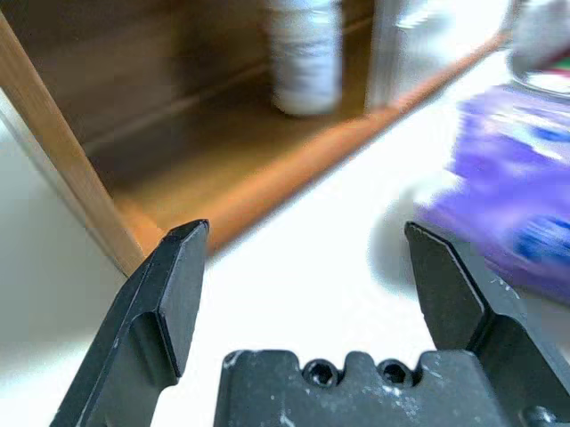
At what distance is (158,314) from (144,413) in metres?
0.020

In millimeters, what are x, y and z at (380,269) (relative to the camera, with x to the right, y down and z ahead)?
(48, 27, 175)

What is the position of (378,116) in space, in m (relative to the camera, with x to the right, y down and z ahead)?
(0.069, -0.072, 0.256)

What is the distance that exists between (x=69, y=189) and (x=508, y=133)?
0.664 ft

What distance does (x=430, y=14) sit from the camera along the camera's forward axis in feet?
0.809

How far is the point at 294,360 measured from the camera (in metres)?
0.062

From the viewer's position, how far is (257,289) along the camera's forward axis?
6.96 inches

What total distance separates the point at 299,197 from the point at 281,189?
0.054 ft

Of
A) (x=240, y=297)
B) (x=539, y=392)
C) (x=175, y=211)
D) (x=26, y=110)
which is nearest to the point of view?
(x=539, y=392)

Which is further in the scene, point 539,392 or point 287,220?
point 287,220

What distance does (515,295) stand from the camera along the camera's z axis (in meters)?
0.074

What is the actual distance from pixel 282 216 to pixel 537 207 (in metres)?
0.129

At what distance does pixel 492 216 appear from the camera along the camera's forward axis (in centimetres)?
16.3

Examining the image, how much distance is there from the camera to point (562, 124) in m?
0.176

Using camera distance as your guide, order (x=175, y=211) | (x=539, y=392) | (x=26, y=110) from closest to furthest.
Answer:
(x=539, y=392), (x=26, y=110), (x=175, y=211)

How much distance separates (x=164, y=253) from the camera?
0.086 m

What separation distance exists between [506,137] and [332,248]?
105 mm

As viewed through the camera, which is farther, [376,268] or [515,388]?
[376,268]

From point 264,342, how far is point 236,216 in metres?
0.072

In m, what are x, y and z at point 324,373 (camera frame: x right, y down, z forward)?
(0.007, 0.029, 0.063)

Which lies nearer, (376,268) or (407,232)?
(407,232)

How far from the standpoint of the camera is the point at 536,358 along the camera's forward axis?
0.212 feet

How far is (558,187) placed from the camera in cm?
15.3
